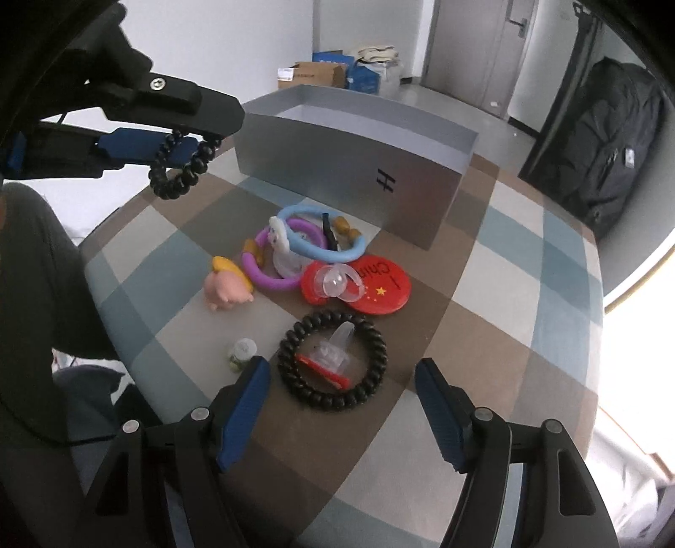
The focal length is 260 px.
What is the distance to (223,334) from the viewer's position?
0.418ft

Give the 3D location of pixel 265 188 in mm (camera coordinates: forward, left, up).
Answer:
(193, 64, 85)

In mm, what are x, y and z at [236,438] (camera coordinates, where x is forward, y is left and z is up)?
(71, 36, -48)

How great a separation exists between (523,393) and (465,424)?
0.083 meters

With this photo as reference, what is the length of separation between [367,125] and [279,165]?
9.8cm

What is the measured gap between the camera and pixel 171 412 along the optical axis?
0.101m

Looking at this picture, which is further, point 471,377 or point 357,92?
point 357,92

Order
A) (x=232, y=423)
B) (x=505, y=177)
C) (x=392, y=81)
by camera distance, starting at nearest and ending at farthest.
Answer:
(x=232, y=423), (x=505, y=177), (x=392, y=81)

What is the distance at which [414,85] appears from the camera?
5.674 feet

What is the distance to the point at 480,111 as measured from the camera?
62.16 inches

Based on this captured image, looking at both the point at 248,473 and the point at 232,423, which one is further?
the point at 248,473

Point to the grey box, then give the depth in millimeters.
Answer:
[359,158], 139 millimeters

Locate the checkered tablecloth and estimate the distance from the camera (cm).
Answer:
[498,304], 14.8 cm

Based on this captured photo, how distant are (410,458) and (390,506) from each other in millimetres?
26

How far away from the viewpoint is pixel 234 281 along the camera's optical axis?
121mm

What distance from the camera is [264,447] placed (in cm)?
9.9

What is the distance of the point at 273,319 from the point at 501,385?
132 millimetres

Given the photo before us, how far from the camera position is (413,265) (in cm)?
15.9

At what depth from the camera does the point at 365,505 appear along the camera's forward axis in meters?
0.087
